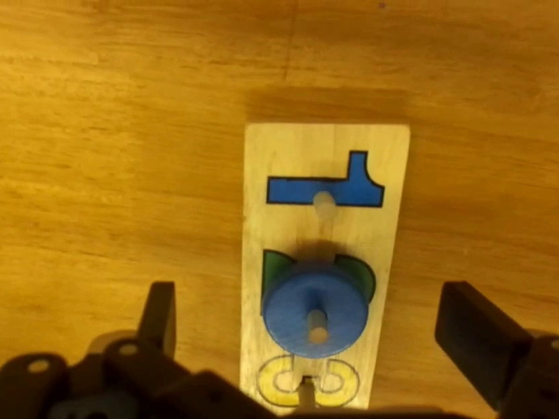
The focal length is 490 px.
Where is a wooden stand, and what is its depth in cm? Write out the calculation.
Position in the image: (321, 140)
Opposite edges: (241, 266), (389, 269)
Apparent size = √((389 − 241)² + (269 − 266)²) = 148 px
Physical size ≈ 5.3 cm
Distance from the camera = focal length × physical size / apparent size = 490 × 5.3 / 148 = 17.5 cm
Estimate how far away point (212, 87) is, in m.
0.17
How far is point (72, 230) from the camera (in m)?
0.20
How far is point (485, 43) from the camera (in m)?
0.15
